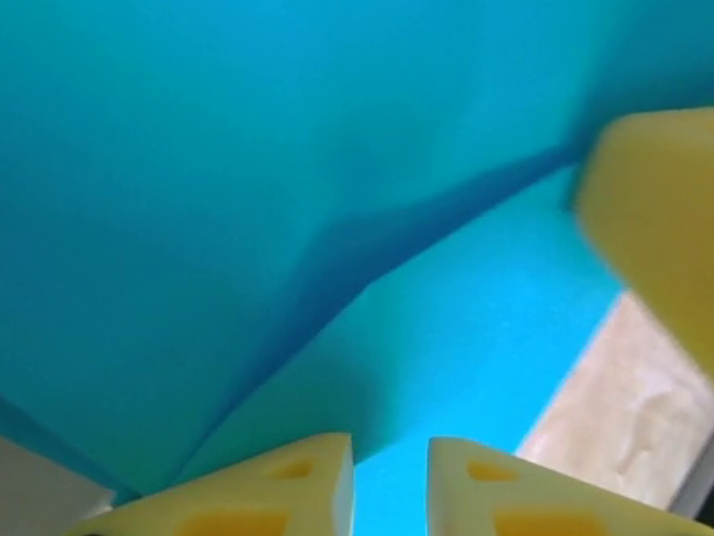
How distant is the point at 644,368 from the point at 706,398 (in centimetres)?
10.6

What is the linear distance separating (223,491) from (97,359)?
0.021 meters

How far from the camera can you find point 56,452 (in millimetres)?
86

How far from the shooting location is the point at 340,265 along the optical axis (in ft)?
0.281

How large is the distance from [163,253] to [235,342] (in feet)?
0.050

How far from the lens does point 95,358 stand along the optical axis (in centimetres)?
8.0

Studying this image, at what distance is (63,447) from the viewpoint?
0.085 m

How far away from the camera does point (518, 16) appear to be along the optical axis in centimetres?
8.0

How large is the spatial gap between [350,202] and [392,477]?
4.5 centimetres

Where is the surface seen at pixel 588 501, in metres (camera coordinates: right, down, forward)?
(0.024, 0.024, 0.072)

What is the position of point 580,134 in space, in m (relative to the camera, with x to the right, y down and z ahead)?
(0.030, -0.018, 0.091)

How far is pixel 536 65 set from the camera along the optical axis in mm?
84

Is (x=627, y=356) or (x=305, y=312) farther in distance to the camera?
(x=627, y=356)

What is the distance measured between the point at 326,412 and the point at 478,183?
1.44 inches

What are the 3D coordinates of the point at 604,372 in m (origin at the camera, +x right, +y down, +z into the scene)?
(0.079, 0.033, 0.218)

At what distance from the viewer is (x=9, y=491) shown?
84mm

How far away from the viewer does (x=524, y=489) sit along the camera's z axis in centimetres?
7.5

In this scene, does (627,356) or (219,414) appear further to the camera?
(627,356)

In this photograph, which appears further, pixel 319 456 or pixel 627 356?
pixel 627 356

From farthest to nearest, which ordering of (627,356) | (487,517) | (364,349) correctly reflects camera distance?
1. (627,356)
2. (364,349)
3. (487,517)

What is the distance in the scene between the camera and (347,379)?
93 millimetres

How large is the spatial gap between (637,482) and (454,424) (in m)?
0.201

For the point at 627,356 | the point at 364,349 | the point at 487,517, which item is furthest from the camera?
the point at 627,356
